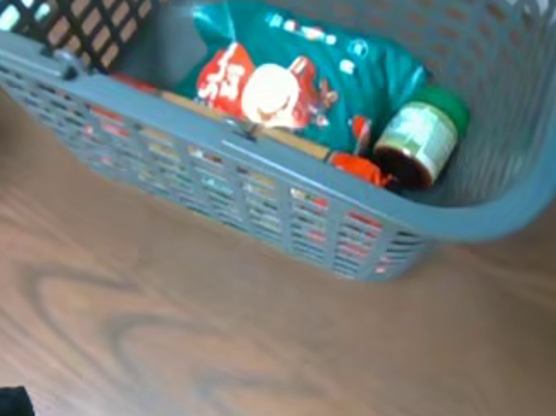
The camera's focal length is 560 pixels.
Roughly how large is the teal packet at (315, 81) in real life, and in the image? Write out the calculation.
True span ≈ 21.6 cm
Endpoints: (205, 49), (399, 106)
Apparent span = √((399 - 205)² + (106 - 49)²) = 202 px
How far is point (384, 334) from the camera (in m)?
0.546
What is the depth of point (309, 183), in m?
0.286
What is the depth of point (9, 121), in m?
0.599
